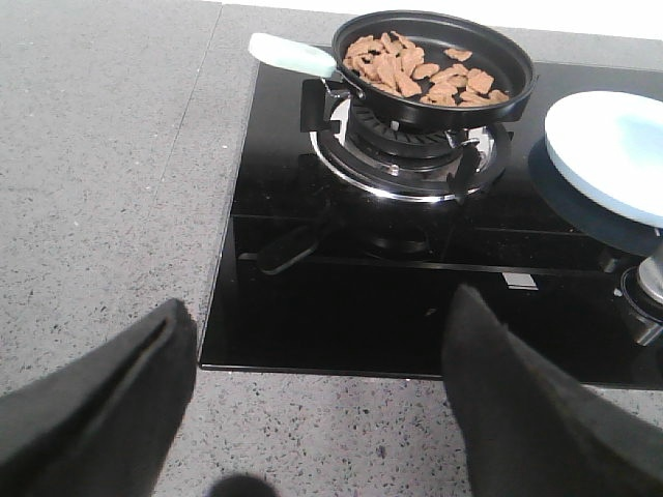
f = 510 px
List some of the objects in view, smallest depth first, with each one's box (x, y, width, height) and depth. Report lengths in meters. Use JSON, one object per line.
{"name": "black gas stove", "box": [200, 62, 463, 327], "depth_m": 0.381}
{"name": "brown meat piece", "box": [421, 94, 35, 13], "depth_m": 0.397}
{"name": "brown meat piece", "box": [395, 71, 27, 26], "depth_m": 0.404}
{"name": "brown meat piece", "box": [373, 54, 24, 35], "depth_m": 0.409}
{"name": "brown meat piece", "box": [428, 82, 30, 15], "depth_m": 0.411}
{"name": "brown meat piece", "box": [355, 60, 24, 21], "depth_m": 0.411}
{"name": "brown meat piece", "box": [488, 89, 22, 15], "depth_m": 0.412}
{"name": "brown meat piece", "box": [467, 70, 27, 24], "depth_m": 0.415}
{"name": "brown meat piece", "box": [412, 63, 27, 17], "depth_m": 0.425}
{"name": "brown meat piece", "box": [400, 48, 25, 29], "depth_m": 0.428}
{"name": "brown meat piece", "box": [380, 32, 22, 23], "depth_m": 0.444}
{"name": "black frying pan", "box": [250, 10, 286, 119], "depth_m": 0.447}
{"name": "brown meat piece", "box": [444, 48, 28, 14], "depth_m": 0.460}
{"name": "white plate", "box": [545, 91, 118, 136], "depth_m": 0.488}

